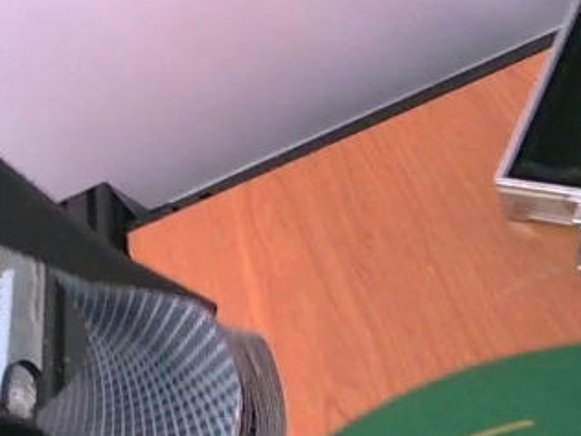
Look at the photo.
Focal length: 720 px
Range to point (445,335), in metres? 0.406 m
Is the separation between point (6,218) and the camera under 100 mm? nope
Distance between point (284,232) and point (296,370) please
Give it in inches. 4.2 in
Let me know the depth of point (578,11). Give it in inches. 19.0 in
